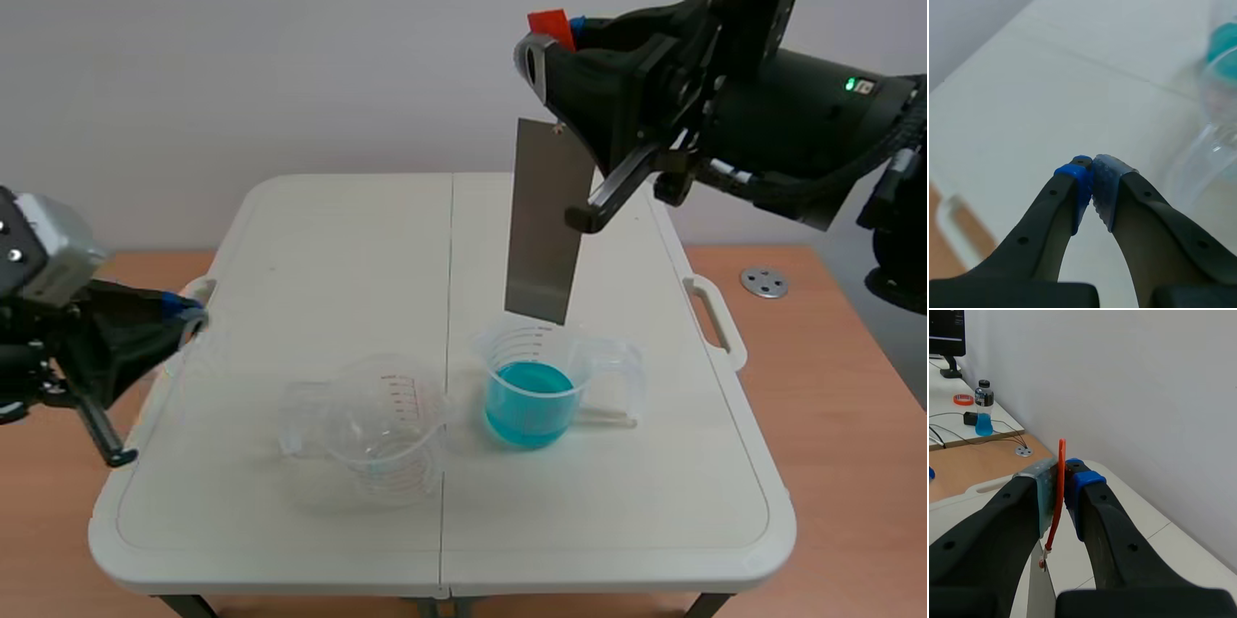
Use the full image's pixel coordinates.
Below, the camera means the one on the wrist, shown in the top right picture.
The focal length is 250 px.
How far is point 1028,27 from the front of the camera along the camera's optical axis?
1.530ft

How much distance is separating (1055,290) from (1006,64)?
43.8 cm

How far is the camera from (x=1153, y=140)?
27.6 centimetres

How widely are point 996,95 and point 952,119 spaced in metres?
0.08

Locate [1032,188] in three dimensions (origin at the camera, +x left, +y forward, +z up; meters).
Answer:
(0.058, 0.285, -0.039)

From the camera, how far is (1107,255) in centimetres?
22.8

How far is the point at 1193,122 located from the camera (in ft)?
0.90

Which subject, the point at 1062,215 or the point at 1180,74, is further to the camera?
the point at 1180,74

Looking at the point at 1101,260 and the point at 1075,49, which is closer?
the point at 1101,260

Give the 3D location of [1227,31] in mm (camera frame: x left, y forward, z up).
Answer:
(-162, 291, 138)

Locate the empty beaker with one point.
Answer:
[1231,160]

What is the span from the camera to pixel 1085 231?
24.4 centimetres

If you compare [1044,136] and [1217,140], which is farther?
[1044,136]

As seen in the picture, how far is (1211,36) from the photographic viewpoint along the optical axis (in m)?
0.29

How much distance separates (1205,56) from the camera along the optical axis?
1.034ft

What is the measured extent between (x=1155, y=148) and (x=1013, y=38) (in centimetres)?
34.7

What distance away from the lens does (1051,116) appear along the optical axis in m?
0.34

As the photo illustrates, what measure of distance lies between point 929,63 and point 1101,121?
446 millimetres
